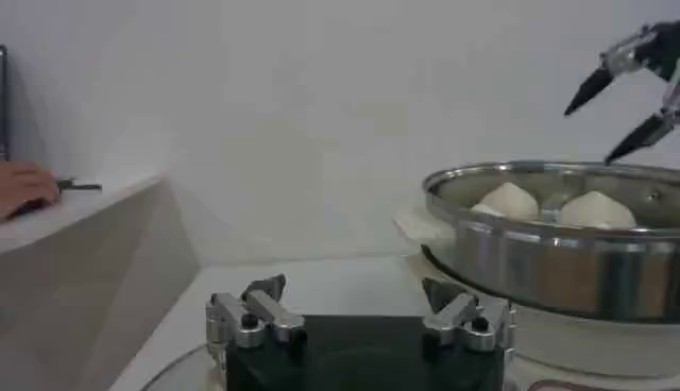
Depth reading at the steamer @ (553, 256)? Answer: I'd estimate 25.8 cm.
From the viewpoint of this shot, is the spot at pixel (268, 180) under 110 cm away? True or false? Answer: true
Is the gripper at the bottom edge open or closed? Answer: The gripper is open, with its two fingers apart.
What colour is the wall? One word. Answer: White
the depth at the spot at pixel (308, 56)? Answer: I'd estimate 64.3 cm.
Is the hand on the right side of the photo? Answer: No, it's on the left.
